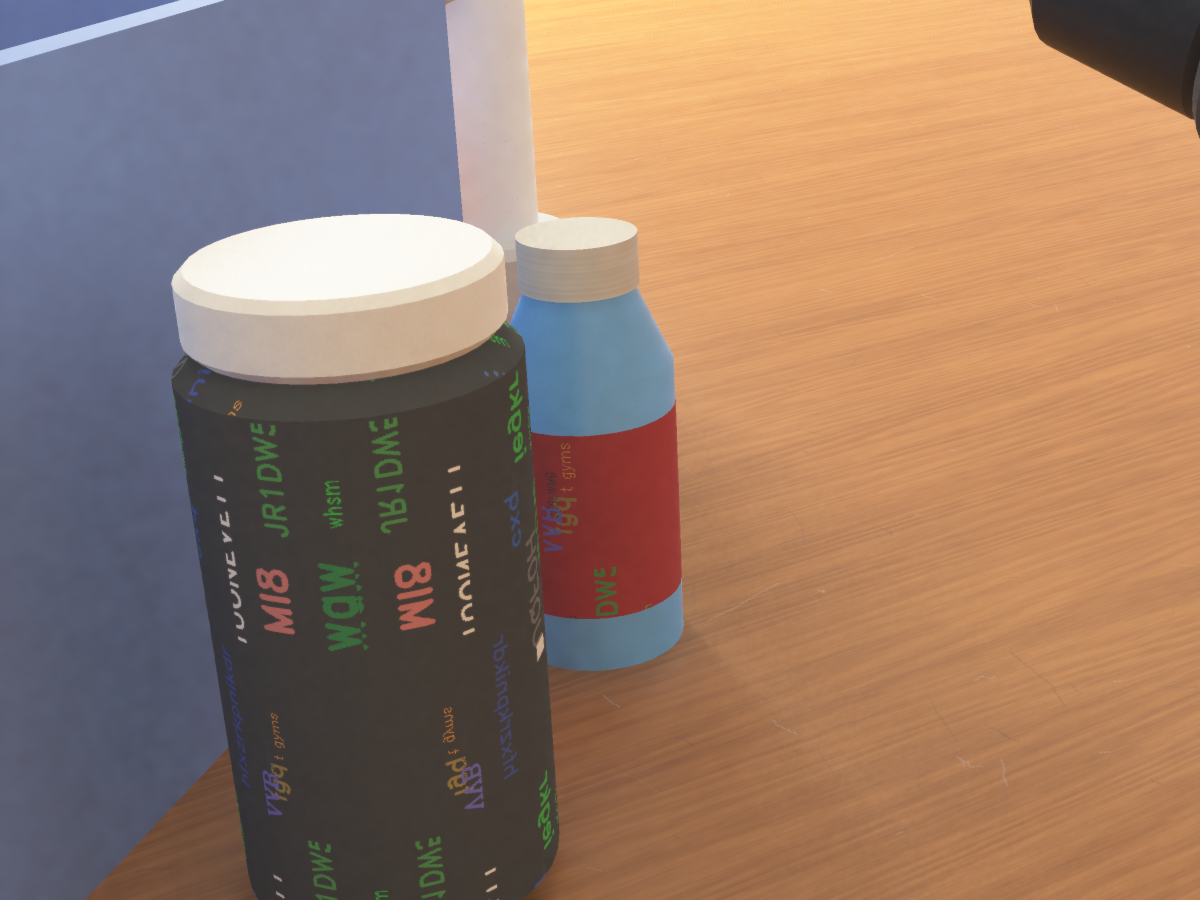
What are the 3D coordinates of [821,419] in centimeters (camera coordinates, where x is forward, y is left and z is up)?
(58.8, -7.7, 1.1)

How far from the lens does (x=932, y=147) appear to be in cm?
96.2

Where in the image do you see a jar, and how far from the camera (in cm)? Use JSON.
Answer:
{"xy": [370, 557], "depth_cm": 29.8}

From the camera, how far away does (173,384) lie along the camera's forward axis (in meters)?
0.308

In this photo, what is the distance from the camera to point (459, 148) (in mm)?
674

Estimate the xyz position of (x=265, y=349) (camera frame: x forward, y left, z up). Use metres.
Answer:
(0.287, 0.057, 0.017)

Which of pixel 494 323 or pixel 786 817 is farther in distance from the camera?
pixel 786 817

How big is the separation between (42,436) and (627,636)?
0.531 feet

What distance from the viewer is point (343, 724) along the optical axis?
310 mm

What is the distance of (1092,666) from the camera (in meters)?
0.425

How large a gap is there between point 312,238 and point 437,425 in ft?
0.171

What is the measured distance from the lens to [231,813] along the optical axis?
38.4 cm

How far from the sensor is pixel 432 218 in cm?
33.0

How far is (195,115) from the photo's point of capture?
37.6 cm

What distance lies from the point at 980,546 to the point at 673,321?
0.234 meters

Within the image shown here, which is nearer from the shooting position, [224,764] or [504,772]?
[504,772]

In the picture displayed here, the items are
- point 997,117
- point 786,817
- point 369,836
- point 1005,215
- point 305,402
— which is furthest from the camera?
point 997,117
